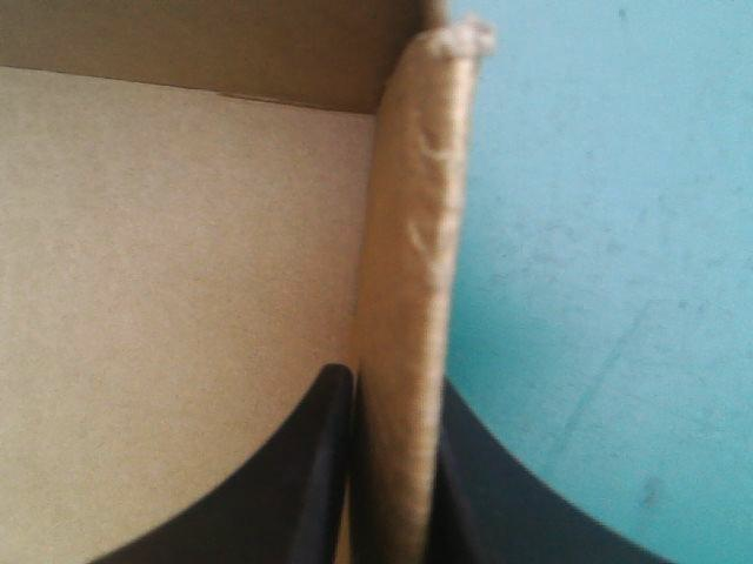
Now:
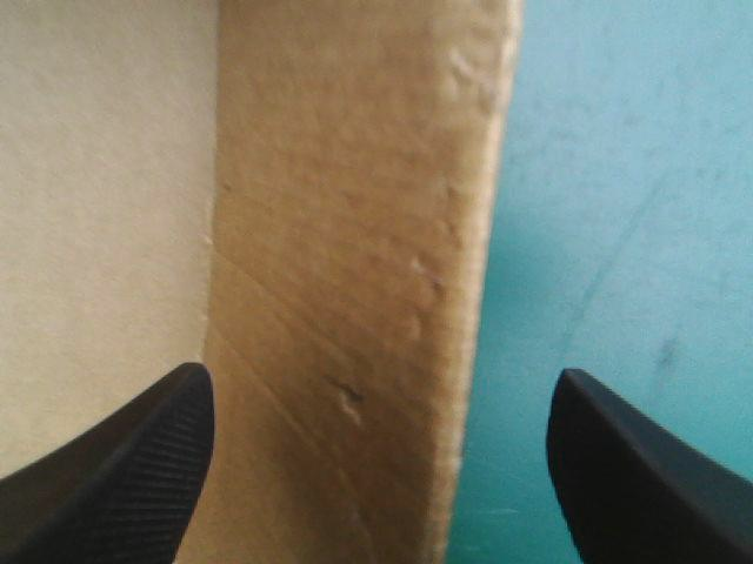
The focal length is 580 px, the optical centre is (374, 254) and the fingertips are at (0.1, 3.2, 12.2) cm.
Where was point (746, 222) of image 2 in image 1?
[728, 359]
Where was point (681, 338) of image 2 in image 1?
[664, 476]
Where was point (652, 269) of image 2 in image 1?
[634, 401]
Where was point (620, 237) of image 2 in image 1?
[602, 366]
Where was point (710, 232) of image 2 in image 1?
[692, 366]
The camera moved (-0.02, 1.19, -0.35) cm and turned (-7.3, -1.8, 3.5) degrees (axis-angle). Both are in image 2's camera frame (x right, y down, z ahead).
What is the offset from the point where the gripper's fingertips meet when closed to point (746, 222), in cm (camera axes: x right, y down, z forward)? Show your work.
Same point in image 1: (728, 359)
Lens distortion: small
With the camera's turn undone = (728, 359) rotated by (7.3, 1.8, -3.5) degrees = (752, 263)
Parallax in y = 263 - 222 = 41 px
Pixels from centre = 263 - 254 = 9 px
Depth = (focal length * move down - pixels from centre * move ahead) / parallax = (580 * 1.19 - 9 * (-0.35)) / 41 = (690.2 - (-3.15)) / 41 = 693.35 / 41 = 16.9 cm
Right of the camera = (x - centre x) * depth / focal length = (746 - 374) * 16.9 / 580 = 10.8 cm
Down from the camera = (y - centre y) * depth / focal length = (222 - 254) * 16.9 / 580 = -0.9 cm
From the fingertips = (right, down, depth) - fingertips = (10.8, -0.9, 16.9) - (0.1, 3.2, 12.2) = (10.7, -4.1, 4.7) cm
Between the fingers? no
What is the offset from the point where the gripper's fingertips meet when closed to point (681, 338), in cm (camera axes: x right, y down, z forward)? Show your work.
Same point in image 1: (664, 476)
Lens distortion: small
With the camera's turn undone = (664, 476) rotated by (7.3, 1.8, -3.5) degrees = (686, 380)
Parallax in y = 380 - 338 = 42 px
Pixels from centre = 380 - 254 = 126 px
Depth = (focal length * move down - pixels from centre * move ahead) / parallax = (580 * 1.19 - 126 * (-0.35)) / 42 = (690.2 - (-44.1)) / 42 = 734.3 / 42 = 17.5 cm
Right of the camera = (x - centre x) * depth / focal length = (681 - 374) * 17.5 / 580 = 9.3 cm
Down from the camera = (y - centre y) * depth / focal length = (338 - 254) * 17.5 / 580 = 2.5 cm
From the fingertips = (right, down, depth) - fingertips = (9.3, 2.5, 17.5) - (0.1, 3.2, 12.2) = (9.2, -0.7, 5.3) cm
Between the fingers? no
